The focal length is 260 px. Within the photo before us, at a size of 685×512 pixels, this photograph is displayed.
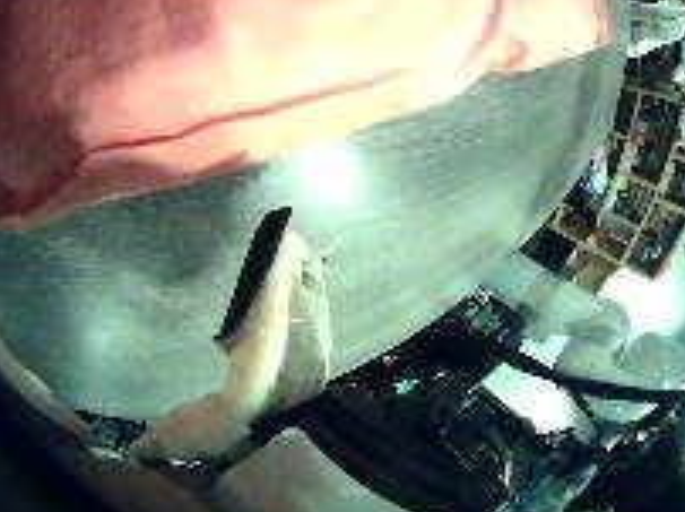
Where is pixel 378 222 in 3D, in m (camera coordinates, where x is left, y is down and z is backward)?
(-0.019, -0.018, -0.141)

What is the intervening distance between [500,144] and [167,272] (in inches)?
8.48

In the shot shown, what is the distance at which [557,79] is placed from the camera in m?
0.15

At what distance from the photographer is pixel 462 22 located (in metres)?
0.06

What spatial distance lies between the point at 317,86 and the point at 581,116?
1.330 ft

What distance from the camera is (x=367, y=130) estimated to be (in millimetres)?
100

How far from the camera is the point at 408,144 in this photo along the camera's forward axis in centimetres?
11.5

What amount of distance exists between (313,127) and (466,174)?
128mm

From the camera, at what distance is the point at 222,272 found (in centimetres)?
11.9

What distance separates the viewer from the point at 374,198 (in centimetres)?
12.9

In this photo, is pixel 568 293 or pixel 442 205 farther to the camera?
pixel 568 293

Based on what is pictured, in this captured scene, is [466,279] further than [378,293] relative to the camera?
Yes

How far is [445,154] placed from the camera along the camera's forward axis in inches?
5.23

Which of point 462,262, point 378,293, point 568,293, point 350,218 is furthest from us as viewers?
point 568,293

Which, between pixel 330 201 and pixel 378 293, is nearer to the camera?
pixel 330 201

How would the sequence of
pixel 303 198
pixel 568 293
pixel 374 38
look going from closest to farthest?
pixel 374 38 → pixel 303 198 → pixel 568 293

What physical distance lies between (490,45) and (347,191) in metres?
0.09

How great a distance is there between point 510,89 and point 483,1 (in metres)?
0.09

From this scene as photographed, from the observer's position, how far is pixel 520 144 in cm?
17.1

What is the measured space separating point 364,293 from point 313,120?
134 mm

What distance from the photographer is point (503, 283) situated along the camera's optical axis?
423mm

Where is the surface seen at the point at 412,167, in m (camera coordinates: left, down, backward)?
(-0.036, -0.044, -0.127)

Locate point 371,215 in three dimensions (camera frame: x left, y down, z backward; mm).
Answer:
(-15, -21, -136)
